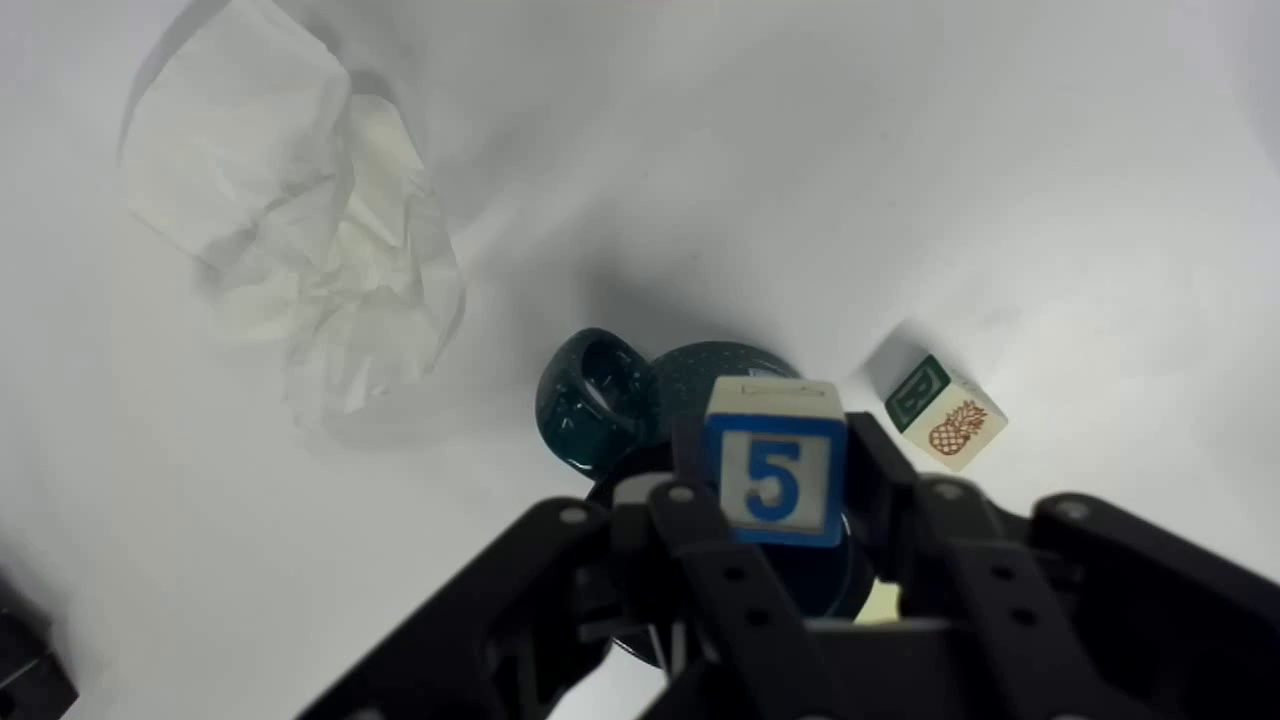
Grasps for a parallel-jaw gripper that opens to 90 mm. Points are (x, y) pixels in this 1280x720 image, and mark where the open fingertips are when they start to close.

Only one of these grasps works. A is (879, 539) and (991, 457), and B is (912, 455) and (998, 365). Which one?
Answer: B

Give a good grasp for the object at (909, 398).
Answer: [[883, 450], [983, 337]]

